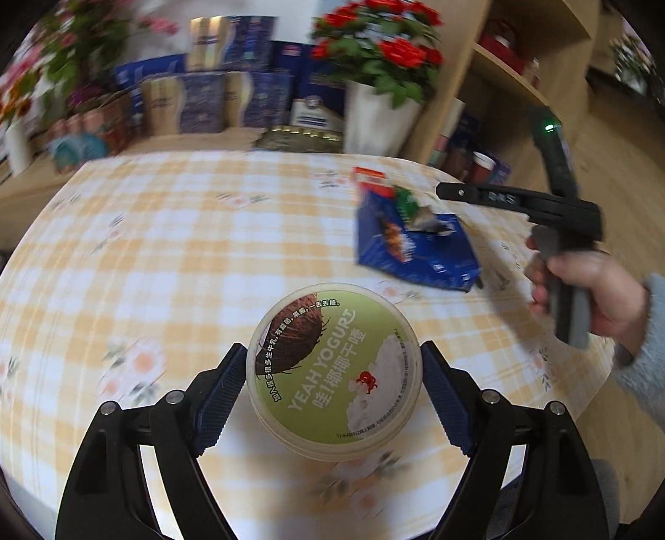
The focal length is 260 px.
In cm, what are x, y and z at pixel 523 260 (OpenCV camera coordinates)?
(37.4, -2.0, 40.7)

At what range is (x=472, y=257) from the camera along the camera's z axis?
0.28 metres

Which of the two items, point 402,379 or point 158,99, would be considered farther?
point 158,99

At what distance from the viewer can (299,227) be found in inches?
11.90

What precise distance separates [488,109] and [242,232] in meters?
1.00

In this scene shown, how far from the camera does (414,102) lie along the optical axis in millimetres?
437

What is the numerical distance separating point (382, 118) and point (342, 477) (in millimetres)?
573

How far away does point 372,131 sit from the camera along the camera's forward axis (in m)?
0.49

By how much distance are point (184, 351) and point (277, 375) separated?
0.12 meters

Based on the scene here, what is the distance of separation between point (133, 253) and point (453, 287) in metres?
0.36

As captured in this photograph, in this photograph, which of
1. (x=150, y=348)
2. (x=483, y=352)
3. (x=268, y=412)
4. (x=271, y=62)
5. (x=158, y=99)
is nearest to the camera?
(x=268, y=412)

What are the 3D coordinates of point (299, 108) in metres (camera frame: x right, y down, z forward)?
(-0.094, -0.461, 0.631)

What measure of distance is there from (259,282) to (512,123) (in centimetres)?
94.9

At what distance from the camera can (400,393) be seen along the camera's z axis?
3.90 inches

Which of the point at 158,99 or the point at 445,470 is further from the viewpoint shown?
the point at 158,99

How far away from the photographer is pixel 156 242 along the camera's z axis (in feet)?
0.77

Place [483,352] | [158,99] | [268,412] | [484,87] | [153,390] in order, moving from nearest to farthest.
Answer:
[268,412] < [153,390] < [483,352] < [158,99] < [484,87]

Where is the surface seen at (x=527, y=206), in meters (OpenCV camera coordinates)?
(0.155, -0.052, 0.160)

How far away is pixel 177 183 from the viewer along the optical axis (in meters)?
0.32

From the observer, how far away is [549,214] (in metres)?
0.15

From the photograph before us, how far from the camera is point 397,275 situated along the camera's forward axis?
0.27 m

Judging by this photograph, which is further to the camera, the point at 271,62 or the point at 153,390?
the point at 271,62

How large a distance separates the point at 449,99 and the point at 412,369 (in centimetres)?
55.2
